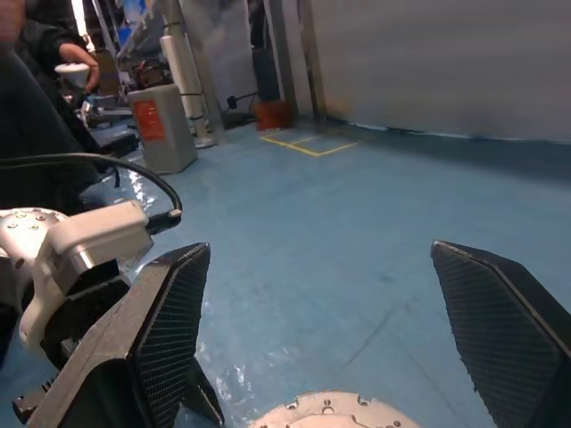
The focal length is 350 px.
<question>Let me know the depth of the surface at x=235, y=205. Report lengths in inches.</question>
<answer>21.5in.</answer>
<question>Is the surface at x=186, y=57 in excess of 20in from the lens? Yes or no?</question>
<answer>Yes.</answer>
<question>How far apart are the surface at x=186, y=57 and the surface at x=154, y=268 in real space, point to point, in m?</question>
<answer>0.977m.</answer>
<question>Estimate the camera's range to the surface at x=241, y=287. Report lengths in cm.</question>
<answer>33.9cm.</answer>
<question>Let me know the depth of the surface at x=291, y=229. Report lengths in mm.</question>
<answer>438mm.</answer>
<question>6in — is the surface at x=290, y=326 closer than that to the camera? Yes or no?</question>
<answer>No.</answer>
